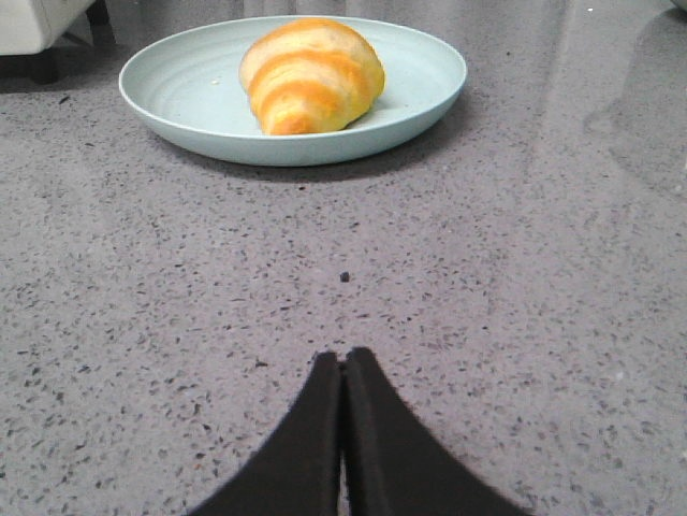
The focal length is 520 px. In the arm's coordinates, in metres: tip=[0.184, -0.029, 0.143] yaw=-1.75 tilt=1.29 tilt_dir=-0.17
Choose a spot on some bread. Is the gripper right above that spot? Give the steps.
Bread: at (312, 74)
Going straight down, the gripper lands at: (356, 479)
Gap right in the image ≈ -0.014 m
Gap up in the image ≈ 0.201 m
Image right, in the arm's axes = (cos(yaw), sin(yaw)) = (cos(-1.75), sin(-1.75)) = (-0.178, -0.984)
Image up, in the arm's axes = (-sin(yaw), cos(yaw)) = (0.984, -0.178)
Move = gap right × image right + gap up × image up = -0.014 × (-0.178, -0.984) + 0.201 × (0.984, -0.178) = (0.200, -0.022) m
New position = tip + move = (0.184, -0.029) + (0.200, -0.022) = (0.384, -0.051) m
Distance to move = √(0.200² + (-0.022)²) = 0.201 m
Lined up (within 0.02 m)? 0.201 ≥ 0.02, so no
